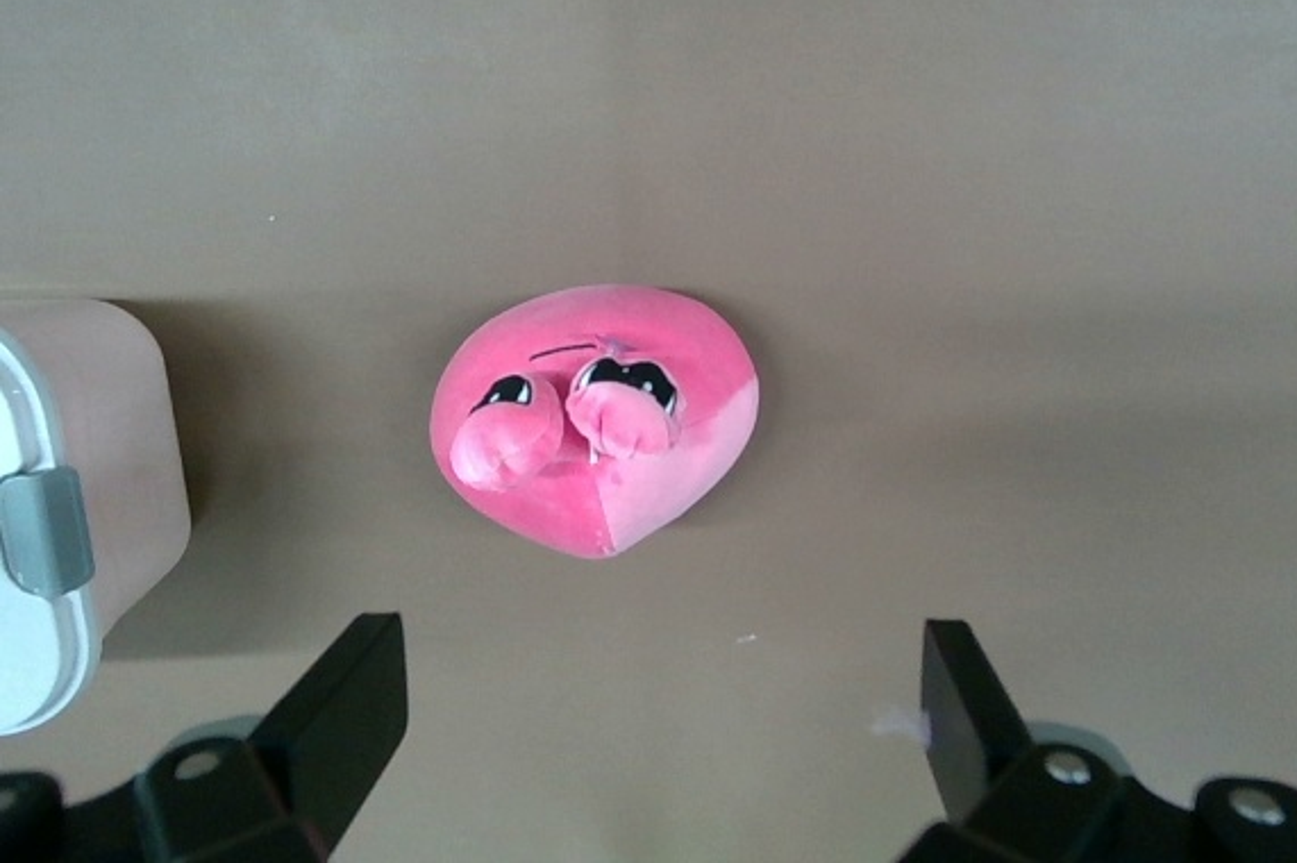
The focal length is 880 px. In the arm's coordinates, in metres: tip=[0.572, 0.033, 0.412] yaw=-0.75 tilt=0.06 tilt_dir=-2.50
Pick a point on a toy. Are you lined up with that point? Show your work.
Toy: at (593, 409)
Where the gripper would land: (713, 319)
Offset right in the image ≈ -0.052 m
Offset up in the image ≈ -0.020 m
Image right, in the arm's axes = (cos(yaw), sin(yaw)) = (cos(-0.75), sin(-0.75)) = (0.732, -0.682)
Image up, in the arm's axes = (-sin(yaw), cos(yaw)) = (0.682, 0.732)
Move = offset right * image right + offset up * image up = -0.052 * (0.732, -0.682) + (-0.020) * (0.682, 0.732) = (-0.052, 0.021) m
Target = tip + move = (0.572, 0.033) + (-0.052, 0.021) = (0.520, 0.054) m
Length of the move = sqrt((-0.052)^2 + 0.021^2) = 0.056 m
Lined up (within 0.02 m)? 0.056 >= 0.02, so no
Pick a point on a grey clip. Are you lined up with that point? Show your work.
Grey clip: at (48, 557)
Where the gripper would land: (713, 319)
Offset right in the image ≈ -0.328 m
Offset up in the image ≈ -0.095 m
Image right, in the arm's axes = (cos(yaw), sin(yaw)) = (cos(-0.75), sin(-0.75)) = (0.732, -0.682)
Image up, in the arm's axes = (-sin(yaw), cos(yaw)) = (0.682, 0.732)
Move = offset right * image right + offset up * image up = -0.328 * (0.732, -0.682) + (-0.095) * (0.682, 0.732) = (-0.305, 0.154) m
Target = tip + move = (0.572, 0.033) + (-0.305, 0.154) = (0.267, 0.187) m
Length of the move = sqrt((-0.305)^2 + 0.154^2) = 0.342 m
Lined up (within 0.02 m)? 0.342 >= 0.02, so no
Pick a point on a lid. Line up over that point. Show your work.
Lid: at (48, 618)
Where the gripper would land: (713, 319)
Offset right in the image ≈ -0.340 m
Offset up in the image ≈ -0.132 m
Image right, in the arm's axes = (cos(yaw), sin(yaw)) = (cos(-0.75), sin(-0.75)) = (0.732, -0.682)
Image up, in the arm's axes = (-sin(yaw), cos(yaw)) = (0.682, 0.732)
Move = offset right * image right + offset up * image up = -0.340 * (0.732, -0.682) + (-0.132) * (0.682, 0.732) = (-0.339, 0.135) m
Target = tip + move = (0.572, 0.033) + (-0.339, 0.135) = (0.233, 0.168) m
Length of the move = sqrt((-0.339)^2 + 0.135^2) = 0.365 m
Already lined up (within 0.02 m)? 0.365 >= 0.02, so no
